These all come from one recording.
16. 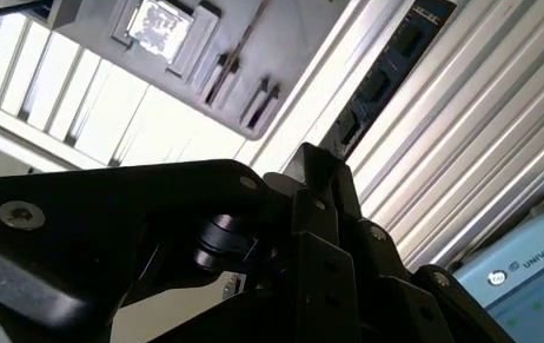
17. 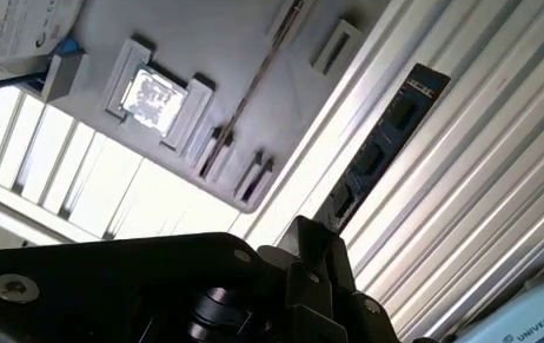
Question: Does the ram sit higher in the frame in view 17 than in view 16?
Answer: no

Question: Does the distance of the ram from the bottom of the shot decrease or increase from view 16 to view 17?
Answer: decrease

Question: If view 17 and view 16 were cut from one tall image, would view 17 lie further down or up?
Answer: up

